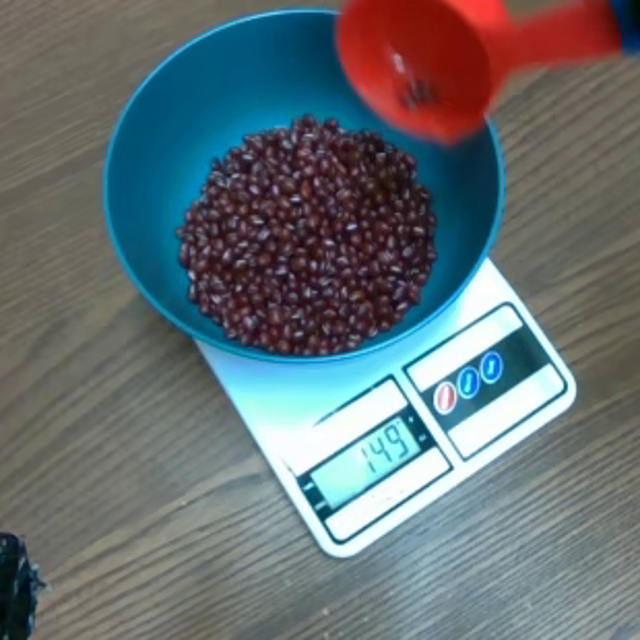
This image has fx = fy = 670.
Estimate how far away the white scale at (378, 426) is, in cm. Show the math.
Actual size ≈ 15.1 cm
Opposite edges: (266, 458), (516, 297)
Size in pixels = sqrt((516 - 266)^2 + (458 - 297)^2) = 297 px
Depth = focal length * actual size / size in pixels = 670 * 15.1 / 297 = 34.1 cm
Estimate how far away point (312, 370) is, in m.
0.335
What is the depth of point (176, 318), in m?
0.257
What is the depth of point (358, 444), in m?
0.329
